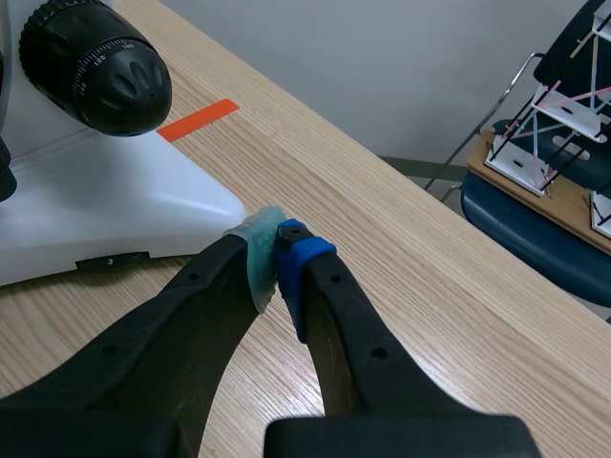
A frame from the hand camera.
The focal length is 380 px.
Along the viewing direction, how far away is the spot at pixel (298,233)? Reply in plain English. The depth is 11.5 cm.
What's the straight distance from the spot at pixel (298,233) over to the spot at pixel (417,199)? Reply in plain English. Best guess: 27.7 cm.
Compute the depth of the spot at pixel (239,183) in camera coordinates. Reply in plain English. Maybe 32.9 cm.
How much distance lies between the spot at pixel (179,186) and the spot at pixel (239,183), point to point? Reply in plain English. Approximately 8.7 cm.
Which one is closer to the lens, the spot at pixel (525,294) or the spot at pixel (179,186), in this image? Reply in plain English. The spot at pixel (179,186) is in front.
Calculate the distance from the spot at pixel (525,294) to the spot at pixel (301,323). Reply in plain English. That's roughly 29.9 cm.
Depth of the spot at pixel (301,323) from the viewer? Reply in plain English. Close to 10.8 cm.
